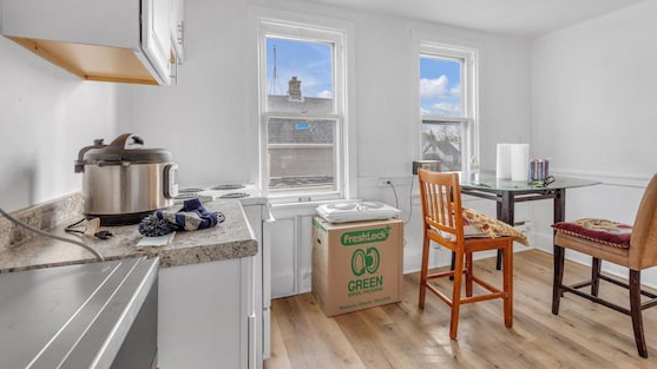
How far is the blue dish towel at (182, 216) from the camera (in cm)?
102.6
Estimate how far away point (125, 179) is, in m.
1.104
